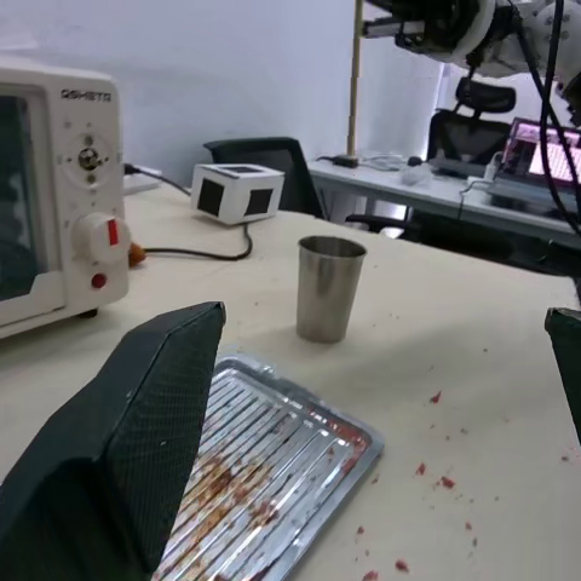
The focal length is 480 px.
What would you say the width of the cup seen at (327, 287) is in centimetres? Digits only.
Answer: 5.1
Which is further off, the tray seen at (281, 454) or the cup seen at (327, 287)?
Answer: cup
Along whichever side is longest, how long is the cup seen at (327, 287) in centimetres? Digits only.
Answer: 9.9
What distance is there between the tray seen at (281, 454) and the cup seen at (327, 287) in centimetres? Digits only.
Answer: 16.1
